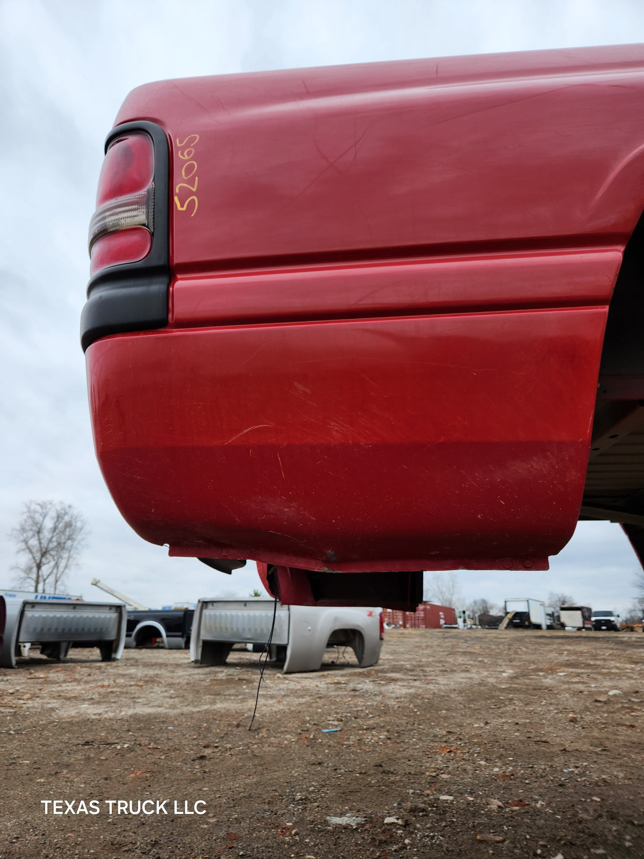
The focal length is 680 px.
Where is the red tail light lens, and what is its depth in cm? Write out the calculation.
Pixel: (123, 205)
Edges: (113, 265), (136, 134)
Size in the image = √((136 - 113)² + (265 - 134)²) = 133 px
Actual size ≈ 29.4 cm
Depth = focal length × actual size / size in the image = 680 × 29.4 / 133 = 150.3 cm
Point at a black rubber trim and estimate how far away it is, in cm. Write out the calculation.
Pixel: (142, 277)
Edges: (119, 333), (159, 126)
Size in the image = √((159 - 119)² + (333 - 126)²) = 211 px
Actual size ≈ 45.3 cm
Depth = focal length × actual size / size in the image = 680 × 45.3 / 211 = 146.0 cm
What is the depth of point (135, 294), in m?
1.438
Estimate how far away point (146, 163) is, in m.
1.501
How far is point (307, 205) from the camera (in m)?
1.424
